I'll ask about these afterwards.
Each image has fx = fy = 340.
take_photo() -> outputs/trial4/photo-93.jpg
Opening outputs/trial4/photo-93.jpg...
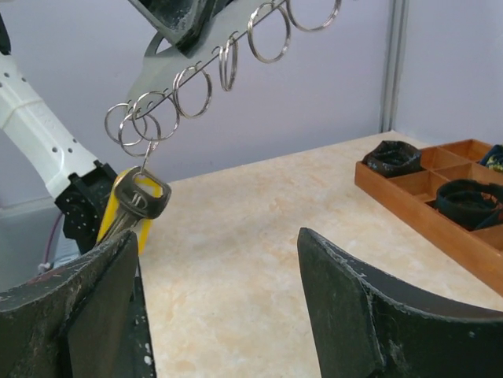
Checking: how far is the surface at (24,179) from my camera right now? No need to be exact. Approximately 693 millimeters.
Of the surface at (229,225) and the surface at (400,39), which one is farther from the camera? The surface at (400,39).
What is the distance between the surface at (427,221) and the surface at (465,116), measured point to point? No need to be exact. Approximately 379 millimeters.
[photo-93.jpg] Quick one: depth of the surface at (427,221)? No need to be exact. Approximately 509 millimeters.
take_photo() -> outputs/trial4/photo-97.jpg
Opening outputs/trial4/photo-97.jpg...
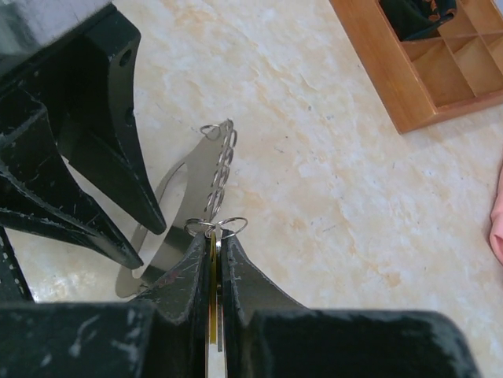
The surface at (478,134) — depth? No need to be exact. Approximately 482 millimeters.
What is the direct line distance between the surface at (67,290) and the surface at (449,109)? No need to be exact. Approximately 406 millimeters.
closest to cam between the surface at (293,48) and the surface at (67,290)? The surface at (67,290).
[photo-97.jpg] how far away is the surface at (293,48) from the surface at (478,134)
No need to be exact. Approximately 293 millimeters.
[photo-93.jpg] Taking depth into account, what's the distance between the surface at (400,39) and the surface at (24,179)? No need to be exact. Approximately 939 millimeters.
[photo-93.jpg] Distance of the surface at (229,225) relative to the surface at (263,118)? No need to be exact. Approximately 359 millimeters.
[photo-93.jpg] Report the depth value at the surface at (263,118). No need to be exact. Approximately 848 millimeters.
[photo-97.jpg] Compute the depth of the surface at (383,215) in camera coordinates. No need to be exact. Approximately 358 millimeters.
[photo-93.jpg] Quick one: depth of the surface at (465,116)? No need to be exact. Approximately 757 millimeters.
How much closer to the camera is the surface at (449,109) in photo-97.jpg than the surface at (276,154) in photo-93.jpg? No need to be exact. 520 millimeters.
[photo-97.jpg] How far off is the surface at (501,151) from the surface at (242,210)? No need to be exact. Approximately 413 millimeters.
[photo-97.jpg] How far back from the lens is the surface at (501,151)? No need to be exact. Approximately 493 millimeters.
